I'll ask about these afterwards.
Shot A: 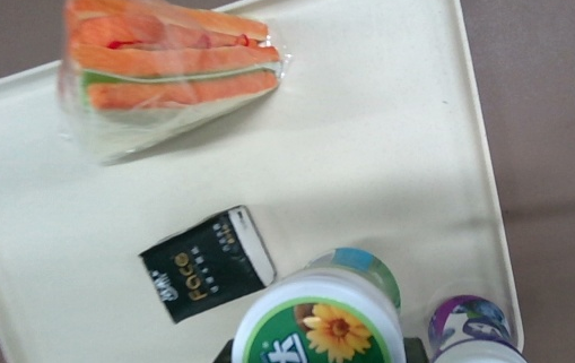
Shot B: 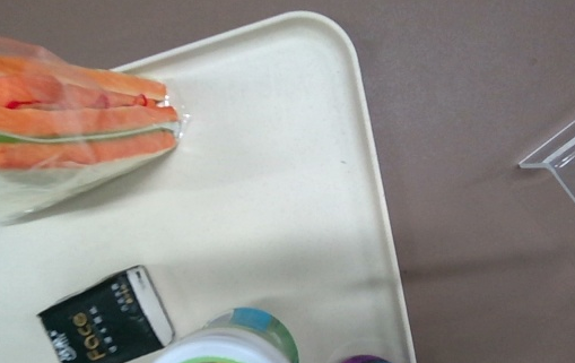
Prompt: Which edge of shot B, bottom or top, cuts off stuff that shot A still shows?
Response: bottom

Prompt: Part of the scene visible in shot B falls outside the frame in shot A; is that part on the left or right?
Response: right

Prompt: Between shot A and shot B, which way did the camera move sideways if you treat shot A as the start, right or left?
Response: right

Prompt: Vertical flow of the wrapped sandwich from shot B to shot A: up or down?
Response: up

